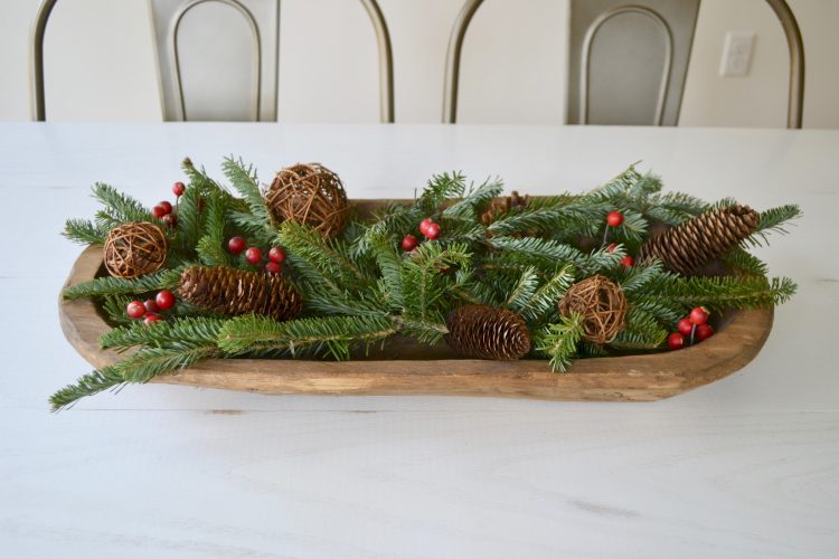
At what distance from the camera does the round rattan ball at (309, 198) appear? (Unit: mm)
866 millimeters

Let me know the depth of the long oval wooden bowl at (444, 375). (Unit: mm)
739 millimeters

The pine cone at (239, 292) is how far from the camera? (Unit: mm)
780 millimeters

Depth estimate for the surface at (238, 408), please. (Unit: mm)
793 millimeters

